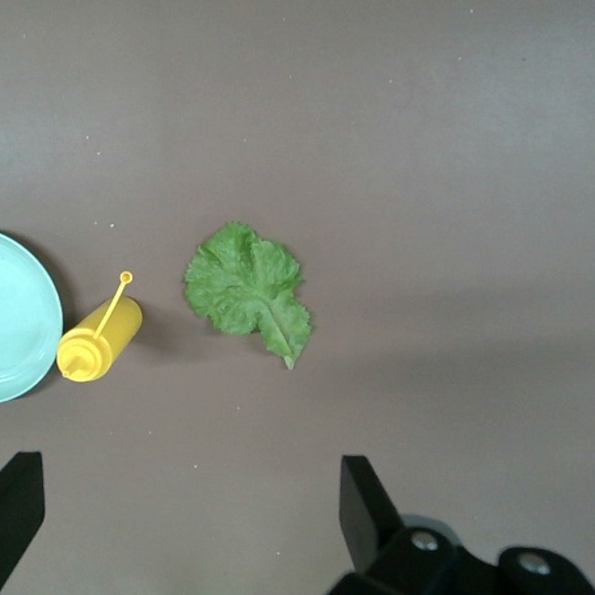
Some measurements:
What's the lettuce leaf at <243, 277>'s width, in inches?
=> 5.5 in, roughly.
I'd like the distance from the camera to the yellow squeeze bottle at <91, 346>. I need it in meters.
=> Around 0.413 m.
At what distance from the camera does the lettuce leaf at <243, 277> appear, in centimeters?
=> It's 54.3 cm away.
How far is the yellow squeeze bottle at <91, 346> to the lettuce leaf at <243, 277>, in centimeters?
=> Estimated: 19.1 cm.
